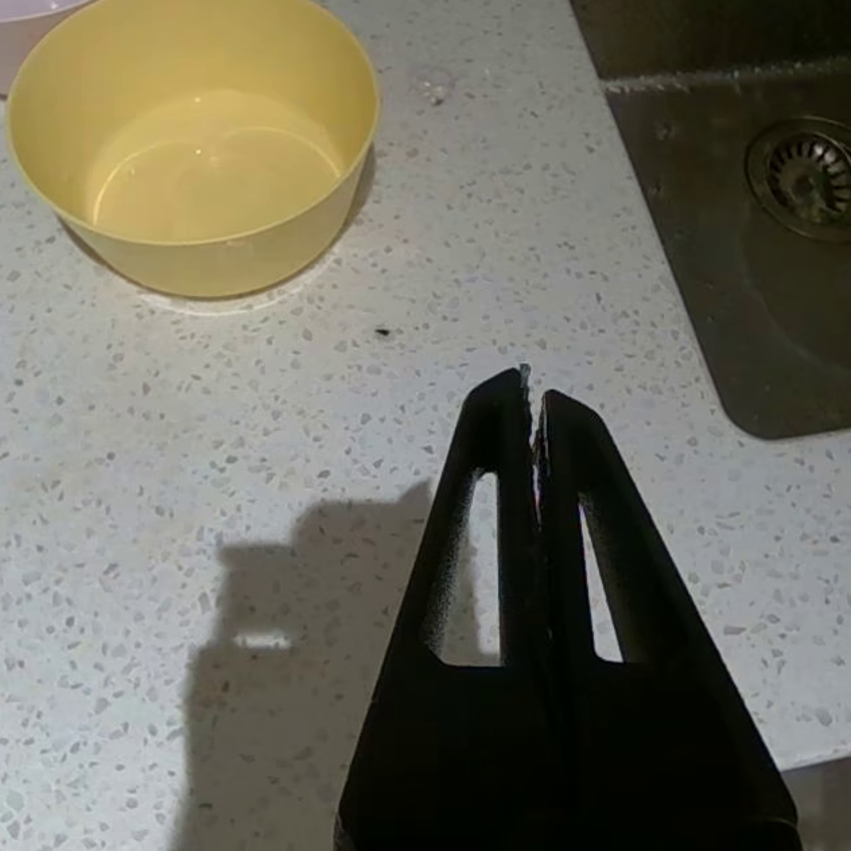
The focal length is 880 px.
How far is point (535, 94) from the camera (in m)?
0.365
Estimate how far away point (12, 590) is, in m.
0.262
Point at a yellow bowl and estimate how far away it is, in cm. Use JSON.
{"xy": [197, 136], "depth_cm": 33.8}
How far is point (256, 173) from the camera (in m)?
0.333
